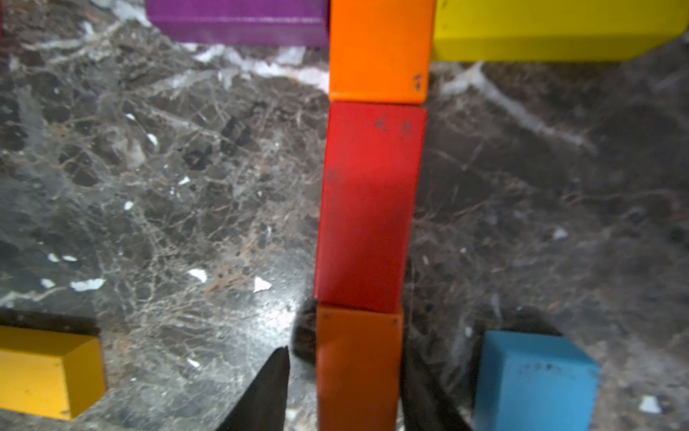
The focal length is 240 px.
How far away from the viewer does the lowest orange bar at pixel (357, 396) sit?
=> 8.3 cm
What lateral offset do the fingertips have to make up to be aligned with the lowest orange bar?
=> right 0.5 cm
